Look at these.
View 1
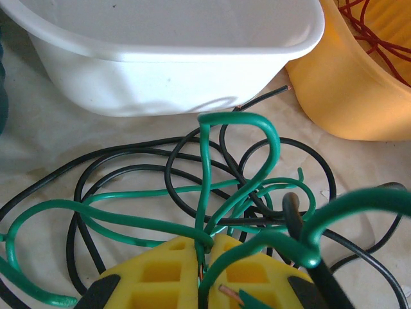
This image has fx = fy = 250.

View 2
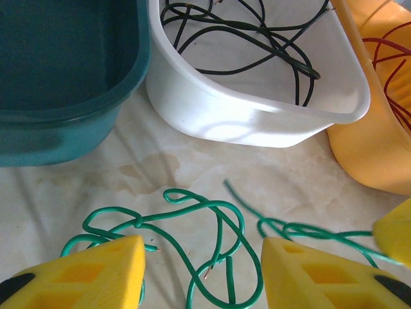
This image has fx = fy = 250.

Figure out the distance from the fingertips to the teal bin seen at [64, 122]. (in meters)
approximately 0.067 m
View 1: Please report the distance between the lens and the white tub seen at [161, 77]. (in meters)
approximately 0.114 m
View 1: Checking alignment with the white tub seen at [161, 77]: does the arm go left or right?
left
